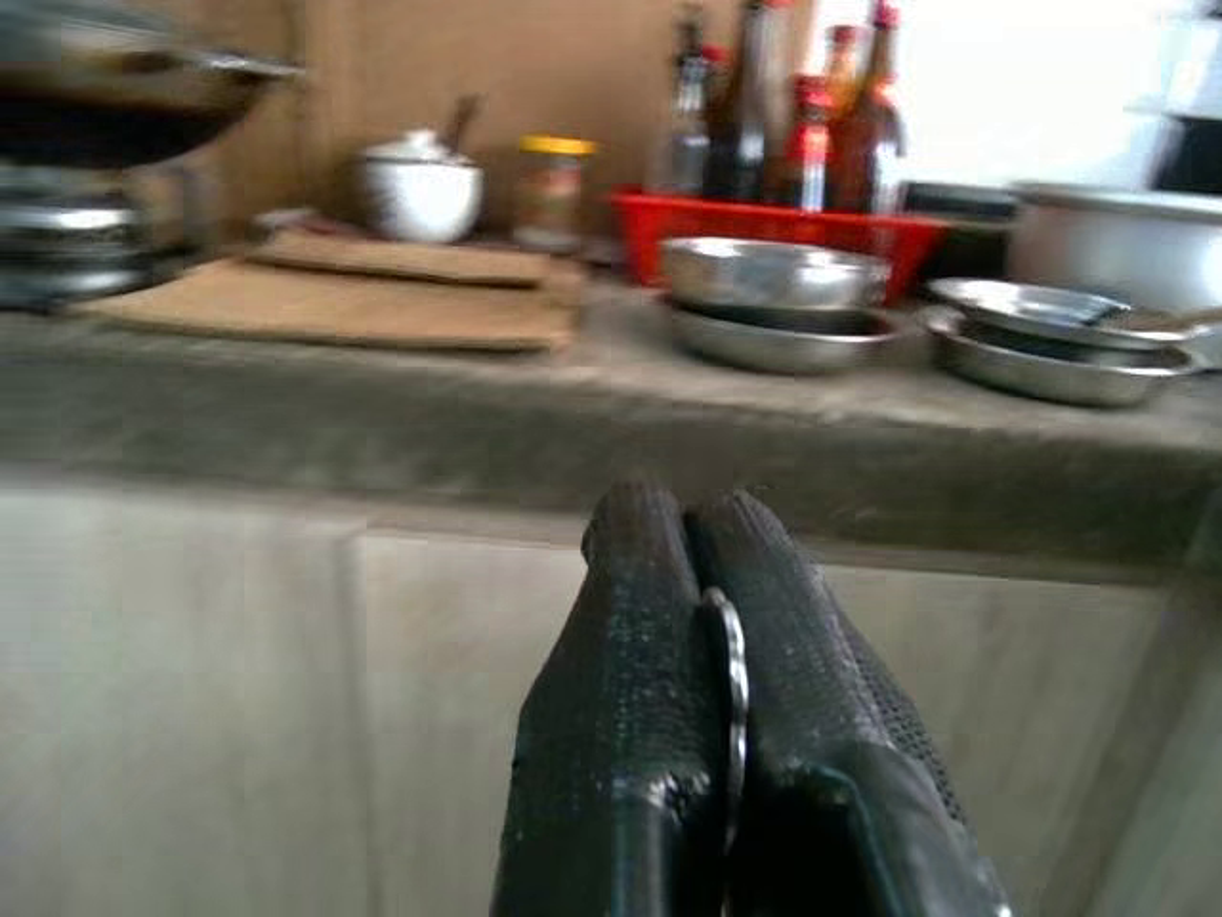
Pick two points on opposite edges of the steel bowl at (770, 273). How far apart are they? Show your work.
Real size ≈ 13.5 cm
Endpoints: (663, 273), (888, 273)
Apparent size = 888 - 663 = 225 px
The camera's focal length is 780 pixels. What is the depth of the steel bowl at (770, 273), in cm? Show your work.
Depth = focal length · real size / apparent size = 780 · 13.5 / 225 = 46.8 cm
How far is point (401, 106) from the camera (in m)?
0.868
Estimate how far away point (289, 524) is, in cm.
42.4
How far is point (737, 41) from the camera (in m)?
0.689
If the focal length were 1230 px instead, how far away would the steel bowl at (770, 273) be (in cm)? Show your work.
Depth = focal length · real size / apparent size = 1230 · 13.5 / 225 = 73.8 cm
